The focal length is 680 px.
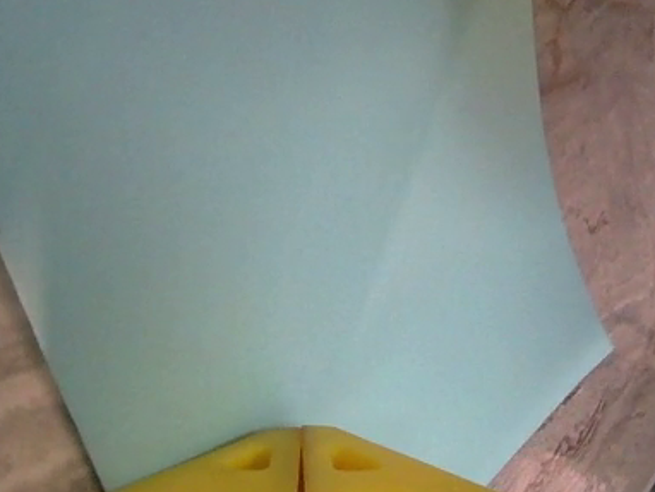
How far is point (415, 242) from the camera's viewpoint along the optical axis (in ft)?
0.356

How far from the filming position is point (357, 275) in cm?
9.9

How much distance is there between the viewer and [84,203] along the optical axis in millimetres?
63

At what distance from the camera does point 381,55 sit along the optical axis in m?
0.091

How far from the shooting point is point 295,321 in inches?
3.57

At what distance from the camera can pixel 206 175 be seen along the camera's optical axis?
0.074 meters

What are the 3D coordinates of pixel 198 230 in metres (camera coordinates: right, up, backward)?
(-0.015, 0.002, -0.075)

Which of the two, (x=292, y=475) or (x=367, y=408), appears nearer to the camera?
(x=292, y=475)

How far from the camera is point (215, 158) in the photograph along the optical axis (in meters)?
0.074

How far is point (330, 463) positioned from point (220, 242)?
29 mm

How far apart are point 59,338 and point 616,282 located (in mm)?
164

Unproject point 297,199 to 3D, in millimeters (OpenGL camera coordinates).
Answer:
(-4, 6, -86)

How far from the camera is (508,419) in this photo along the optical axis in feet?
0.504

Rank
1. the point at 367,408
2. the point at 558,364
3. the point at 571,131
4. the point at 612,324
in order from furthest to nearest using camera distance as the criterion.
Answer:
the point at 612,324, the point at 558,364, the point at 571,131, the point at 367,408

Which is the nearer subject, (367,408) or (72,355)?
(72,355)

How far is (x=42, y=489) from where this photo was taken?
68 mm

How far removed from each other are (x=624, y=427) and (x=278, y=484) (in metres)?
0.193

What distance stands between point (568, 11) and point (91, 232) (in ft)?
0.345

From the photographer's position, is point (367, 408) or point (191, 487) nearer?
point (191, 487)

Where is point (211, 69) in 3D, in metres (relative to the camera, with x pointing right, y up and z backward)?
(-0.013, 0.019, -0.071)

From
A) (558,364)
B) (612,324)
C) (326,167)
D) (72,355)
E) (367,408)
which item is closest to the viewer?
(72,355)

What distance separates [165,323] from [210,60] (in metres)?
0.029

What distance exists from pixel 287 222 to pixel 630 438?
0.666ft
